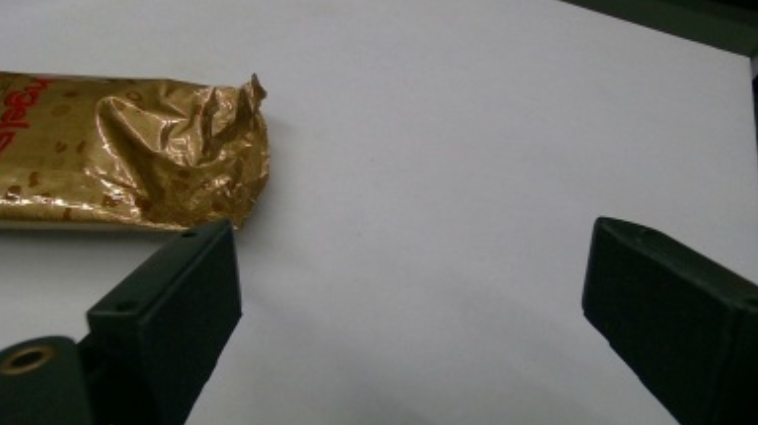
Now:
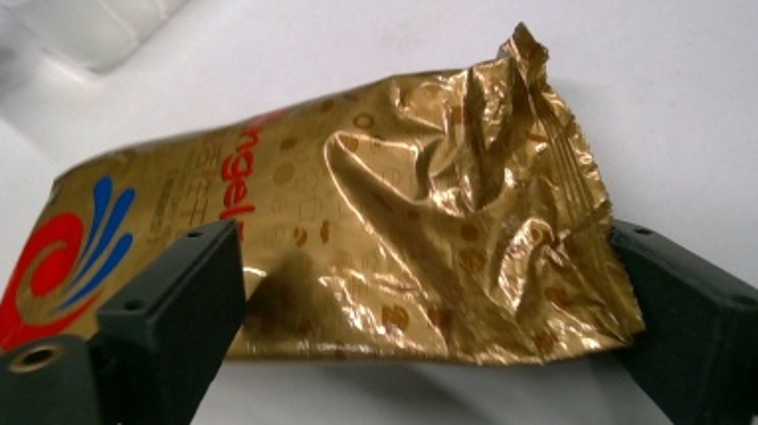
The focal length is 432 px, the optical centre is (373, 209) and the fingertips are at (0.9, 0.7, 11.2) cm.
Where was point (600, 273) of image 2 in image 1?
[244, 202]
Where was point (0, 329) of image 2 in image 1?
out of view
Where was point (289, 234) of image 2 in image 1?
[53, 144]
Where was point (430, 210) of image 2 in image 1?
[163, 157]
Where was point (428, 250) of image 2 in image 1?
[152, 174]
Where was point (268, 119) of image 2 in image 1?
[59, 77]
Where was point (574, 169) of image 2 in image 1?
[259, 157]
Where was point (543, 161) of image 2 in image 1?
[246, 151]
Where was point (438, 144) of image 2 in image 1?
[180, 123]
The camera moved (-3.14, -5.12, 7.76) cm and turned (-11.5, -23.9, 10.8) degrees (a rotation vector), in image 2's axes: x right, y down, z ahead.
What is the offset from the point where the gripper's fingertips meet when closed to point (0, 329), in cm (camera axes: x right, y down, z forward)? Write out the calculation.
In image 1: out of view, so can't triangulate
Depth by eye ≈ 12.9 cm
Right of the camera = (x − centre x) × depth ÷ focal length = (0 − 373) × 12.9 ÷ 432 = -11.1 cm
Down from the camera = (y − centre y) × depth ÷ focal length = (329 − 209) × 12.9 ÷ 432 = 3.6 cm
From the fingertips = (right, down, depth) − fingertips = (-11.1, 3.6, 12.9) − (0.9, 0.7, 11.2) = (-12.0, 2.9, 1.7) cm
Would the fingertips close on that exact spot? no
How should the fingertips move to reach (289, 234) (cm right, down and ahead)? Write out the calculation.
In image 1: (53, 144)
Lens distortion: small
With the camera's turn undone = (53, 144) rotated by (11.5, 23.9, -10.8) degrees = (257, 109)
Parallax in y = 109 − 234 = -125 px
Pixels from centre = 109 − 209 = -100 px
Depth = (focal length × move down − pixels from centre × move ahead) ÷ parallax = (432 × (-5.12) − (-100) × 7.76) ÷ (-125) = (-2211.84 − (-776)) ÷ (-125) = -1435.84 ÷ (-125) = 11.5 cm
Right of the camera = (x − centre x) × depth ÷ focal length = (289 − 373) × 11.5 ÷ 432 = -2.2 cm
Down from the camera = (y − centre y) × depth ÷ focal length = (234 − 209) × 11.5 ÷ 432 = 0.7 cm
From the fingertips = (right, down, depth) − fingertips = (-2.2, 0.7, 11.5) − (0.9, 0.7, 11.2) = (-3.1, 0.0, 0.3) cm
Would the fingertips close on that exact spot? maybe
